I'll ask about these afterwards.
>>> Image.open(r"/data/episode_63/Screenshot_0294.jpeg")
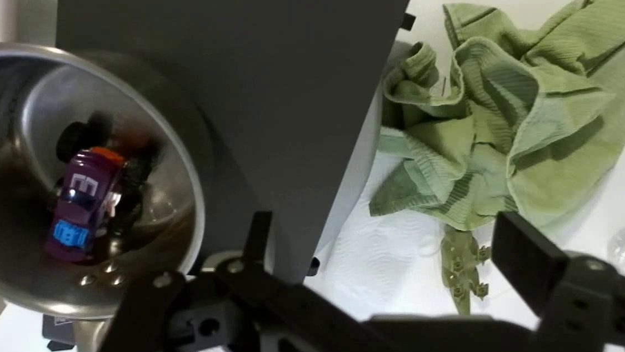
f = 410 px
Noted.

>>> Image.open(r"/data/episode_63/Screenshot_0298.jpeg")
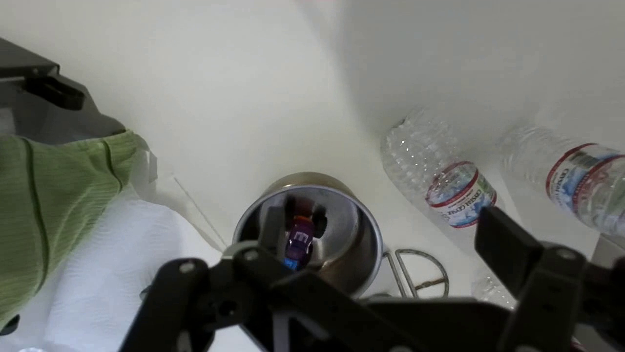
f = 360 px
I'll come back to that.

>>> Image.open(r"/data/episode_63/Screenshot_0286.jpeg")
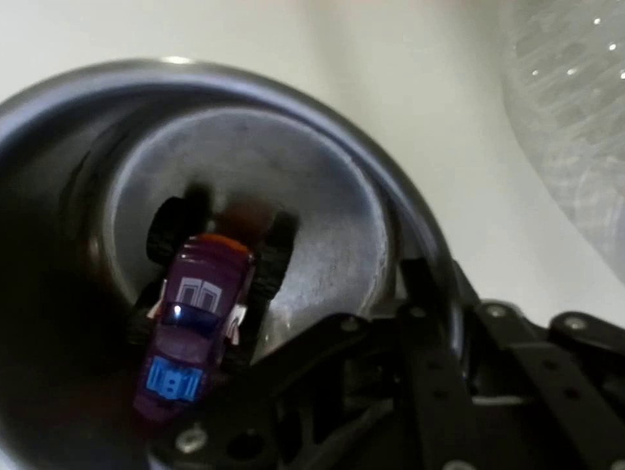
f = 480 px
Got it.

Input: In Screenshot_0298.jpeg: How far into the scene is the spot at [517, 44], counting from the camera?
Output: 37.4 cm
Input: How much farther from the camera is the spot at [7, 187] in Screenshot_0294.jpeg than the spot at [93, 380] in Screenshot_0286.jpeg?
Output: 7.3 cm
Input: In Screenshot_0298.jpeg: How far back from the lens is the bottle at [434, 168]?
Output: 37.7 cm
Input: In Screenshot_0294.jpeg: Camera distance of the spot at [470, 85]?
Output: 46.1 cm
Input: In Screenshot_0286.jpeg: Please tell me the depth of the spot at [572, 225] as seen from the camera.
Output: 20.0 cm
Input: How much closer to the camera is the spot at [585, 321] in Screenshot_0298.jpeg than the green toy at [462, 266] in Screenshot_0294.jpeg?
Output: 41.7 cm
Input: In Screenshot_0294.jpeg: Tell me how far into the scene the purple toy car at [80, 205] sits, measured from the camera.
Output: 24.0 cm
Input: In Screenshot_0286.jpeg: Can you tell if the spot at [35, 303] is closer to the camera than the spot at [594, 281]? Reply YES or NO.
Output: YES
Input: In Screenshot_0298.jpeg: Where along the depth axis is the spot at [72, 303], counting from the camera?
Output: 47.3 cm
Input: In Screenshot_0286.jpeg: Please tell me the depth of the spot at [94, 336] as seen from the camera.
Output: 18.9 cm
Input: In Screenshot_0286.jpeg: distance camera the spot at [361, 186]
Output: 18.7 cm
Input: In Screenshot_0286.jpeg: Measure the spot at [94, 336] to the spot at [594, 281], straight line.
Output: 21.2 cm
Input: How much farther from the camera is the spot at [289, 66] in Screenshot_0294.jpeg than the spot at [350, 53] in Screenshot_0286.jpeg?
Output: 7.2 cm
